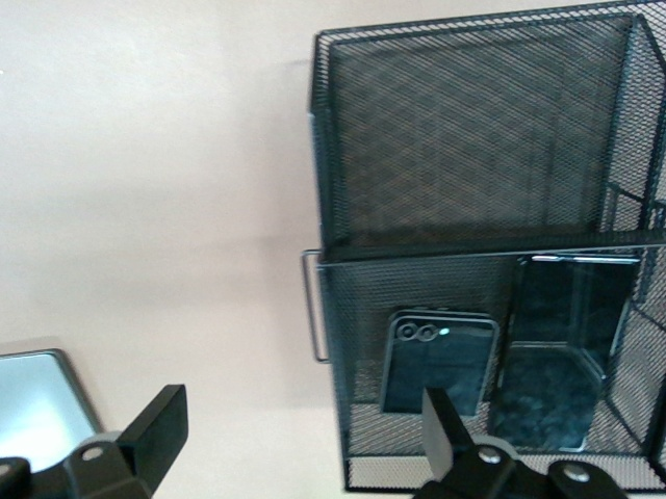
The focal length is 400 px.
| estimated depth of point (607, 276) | 25 centimetres. |
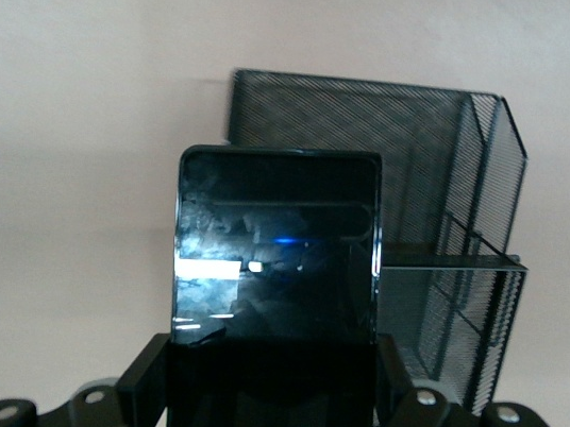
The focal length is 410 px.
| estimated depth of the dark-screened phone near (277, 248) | 15 centimetres. |
